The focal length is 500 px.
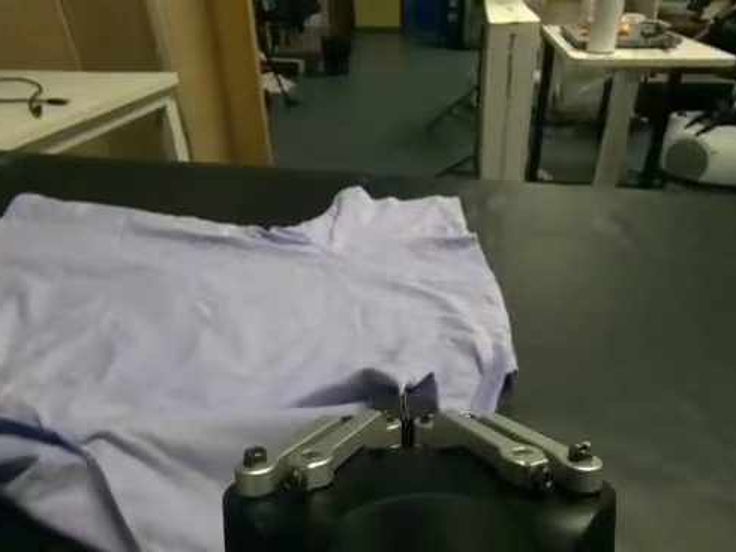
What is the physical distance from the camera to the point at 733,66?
1.180m

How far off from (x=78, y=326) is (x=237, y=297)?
0.393 feet

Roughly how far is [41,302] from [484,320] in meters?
0.356

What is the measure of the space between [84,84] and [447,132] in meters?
2.533

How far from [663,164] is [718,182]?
26.1 cm

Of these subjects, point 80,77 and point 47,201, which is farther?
point 80,77

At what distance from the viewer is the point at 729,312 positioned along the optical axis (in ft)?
1.210

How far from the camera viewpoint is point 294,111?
12.818 feet

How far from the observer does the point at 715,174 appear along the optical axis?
2.318 m

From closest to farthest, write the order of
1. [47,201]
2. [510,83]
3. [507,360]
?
[507,360] → [47,201] → [510,83]

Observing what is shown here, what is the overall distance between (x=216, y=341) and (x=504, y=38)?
1.044 meters

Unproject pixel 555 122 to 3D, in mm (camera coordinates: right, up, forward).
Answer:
(1271, 1039, 3326)

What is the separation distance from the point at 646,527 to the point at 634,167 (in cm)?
276.4

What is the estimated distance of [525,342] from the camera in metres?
0.353

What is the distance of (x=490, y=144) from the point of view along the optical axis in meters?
1.244

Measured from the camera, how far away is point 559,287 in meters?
0.407

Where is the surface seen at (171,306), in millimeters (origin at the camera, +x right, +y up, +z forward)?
(-156, -25, 394)

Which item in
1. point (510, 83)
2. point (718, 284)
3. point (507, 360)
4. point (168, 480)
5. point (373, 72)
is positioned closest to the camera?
point (168, 480)

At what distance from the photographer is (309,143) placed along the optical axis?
10.800ft

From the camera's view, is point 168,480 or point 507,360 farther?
point 507,360

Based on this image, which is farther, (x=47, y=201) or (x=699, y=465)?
(x=47, y=201)

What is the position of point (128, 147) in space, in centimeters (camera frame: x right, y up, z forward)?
(-106.1, 56.6, 220.8)

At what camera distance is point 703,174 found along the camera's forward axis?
7.622 ft
